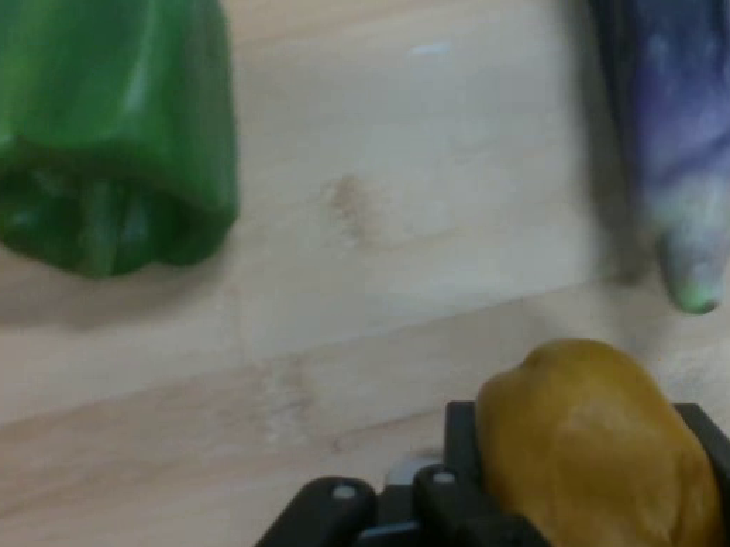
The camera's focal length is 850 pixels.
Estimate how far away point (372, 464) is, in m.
0.218
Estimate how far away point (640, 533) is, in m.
0.136
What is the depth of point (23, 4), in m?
0.191
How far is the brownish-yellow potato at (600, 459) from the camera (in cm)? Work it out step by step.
True size ≈ 3.9 cm
Opposite edges: (483, 465), (706, 454)
Size in the image = √((706 - 483)² + (465 - 454)²) = 223 px
Distance from the camera = focal length × true size / size in the image = 850 × 3.9 / 223 = 14.9 cm
